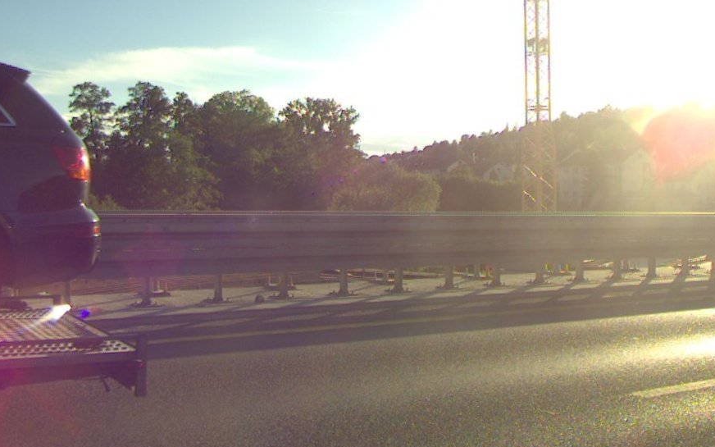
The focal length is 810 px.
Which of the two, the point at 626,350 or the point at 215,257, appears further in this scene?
the point at 626,350

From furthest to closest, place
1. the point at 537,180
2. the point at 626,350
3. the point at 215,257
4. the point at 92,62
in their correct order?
the point at 537,180
the point at 626,350
the point at 215,257
the point at 92,62

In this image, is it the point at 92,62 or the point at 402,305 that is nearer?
the point at 92,62

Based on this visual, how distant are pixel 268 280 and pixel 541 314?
3978 mm

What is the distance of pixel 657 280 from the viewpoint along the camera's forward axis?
1463 cm

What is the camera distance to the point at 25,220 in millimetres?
4515

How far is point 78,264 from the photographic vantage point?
4613 millimetres

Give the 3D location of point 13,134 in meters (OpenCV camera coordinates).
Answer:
(-1.94, -0.48, 4.41)

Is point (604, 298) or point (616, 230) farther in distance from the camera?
point (616, 230)

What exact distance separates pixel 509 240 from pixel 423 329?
4774mm

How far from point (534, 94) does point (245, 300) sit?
6243 centimetres

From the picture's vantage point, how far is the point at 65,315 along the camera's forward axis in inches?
216

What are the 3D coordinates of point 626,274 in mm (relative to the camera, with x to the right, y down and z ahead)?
(4662, 849, 14588)

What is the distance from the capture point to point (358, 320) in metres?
9.12

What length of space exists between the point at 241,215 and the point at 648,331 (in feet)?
18.1

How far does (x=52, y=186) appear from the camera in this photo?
4.58 m

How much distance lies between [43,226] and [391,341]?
166 inches

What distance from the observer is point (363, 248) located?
1169 centimetres

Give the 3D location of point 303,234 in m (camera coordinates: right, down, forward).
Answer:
(-0.74, 0.14, 11.02)

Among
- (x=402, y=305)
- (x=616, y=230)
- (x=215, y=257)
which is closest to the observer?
(x=215, y=257)

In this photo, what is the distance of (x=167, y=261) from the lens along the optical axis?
507 cm

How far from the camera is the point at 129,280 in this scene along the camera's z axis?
190 inches

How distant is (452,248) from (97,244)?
8308 millimetres
